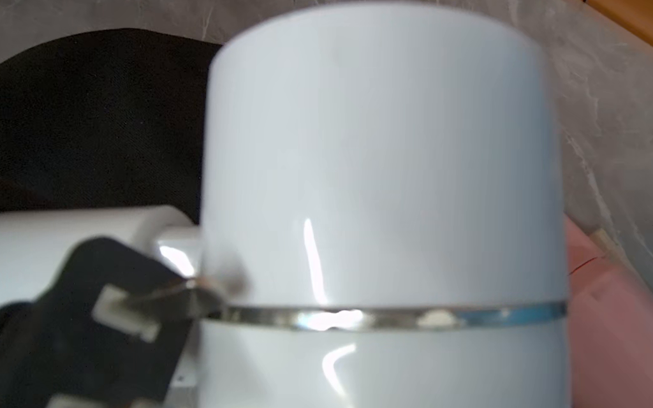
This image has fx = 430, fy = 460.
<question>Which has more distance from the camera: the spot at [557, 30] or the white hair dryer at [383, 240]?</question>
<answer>The spot at [557, 30] sits farther back.</answer>
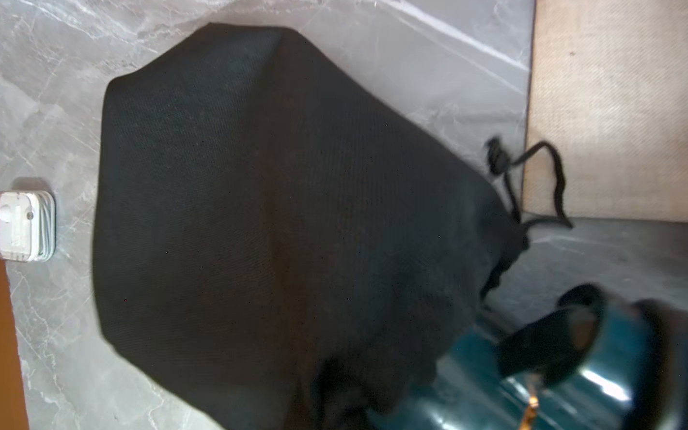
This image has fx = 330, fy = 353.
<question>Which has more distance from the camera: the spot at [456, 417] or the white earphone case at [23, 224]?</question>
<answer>The white earphone case at [23, 224] sits farther back.</answer>
